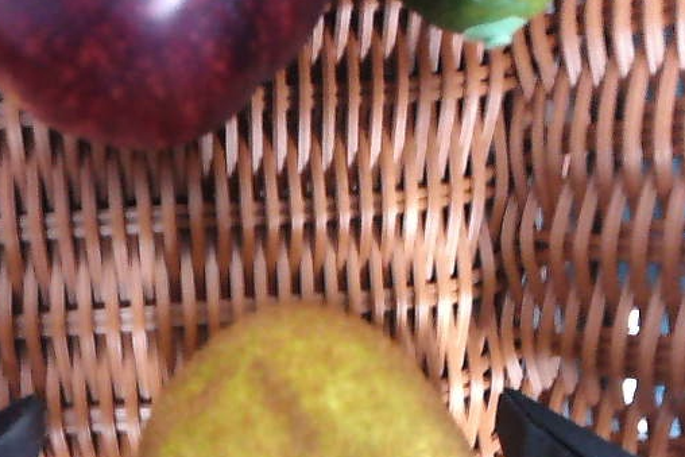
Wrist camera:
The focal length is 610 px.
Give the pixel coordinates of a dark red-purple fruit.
(122, 27)

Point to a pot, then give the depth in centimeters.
pot not visible

